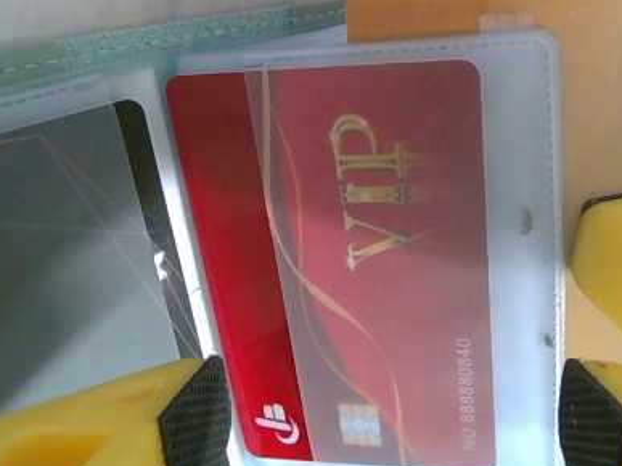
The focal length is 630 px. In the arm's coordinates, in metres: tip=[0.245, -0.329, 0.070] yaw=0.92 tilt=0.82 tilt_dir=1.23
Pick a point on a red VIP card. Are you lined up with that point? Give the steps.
Red VIP card: at (367, 249)
Where the gripper would land, going straight down: (265, 319)
Offset right in the picture ≈ 0.010 m
Offset up in the picture ≈ 0.015 m
Picture right, in the arm's axes = (cos(yaw), sin(yaw)) = (cos(0.92), sin(0.92)) = (0.606, 0.796)
Picture up, in the arm's axes = (-sin(yaw), cos(yaw)) = (-0.796, 0.606)
Move = offset right × picture right + offset up × picture up = 0.010 × (0.606, 0.796) + 0.015 × (-0.796, 0.606) = (-0.006, 0.017) m
New position = tip + move = (0.245, -0.329) + (-0.006, 0.017) = (0.239, -0.312) m
Length of the move = √((-0.006)² + 0.017²) = 0.018 m
Lined up (within 0.02 m)? 0.018 < 0.02, so yes
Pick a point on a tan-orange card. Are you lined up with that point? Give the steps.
Tan-orange card: at (576, 24)
Where the gripper would land, going straight down: (265, 319)
Offset right in the picture ≈ 0.031 m
Offset up in the picture ≈ 0.053 m
Picture right, in the arm's axes = (cos(yaw), sin(yaw)) = (cos(0.92), sin(0.92)) = (0.606, 0.796)
Picture up, in the arm's axes = (-sin(yaw), cos(yaw)) = (-0.796, 0.606)
Move = offset right × picture right + offset up × picture up = 0.031 × (0.606, 0.796) + 0.053 × (-0.796, 0.606) = (-0.023, 0.057) m
New position = tip + move = (0.245, -0.329) + (-0.023, 0.057) = (0.222, -0.272) m
Length of the move = √((-0.023)² + 0.057²) = 0.061 m
Lined up (within 0.02 m)? 0.061 ≥ 0.02, so no
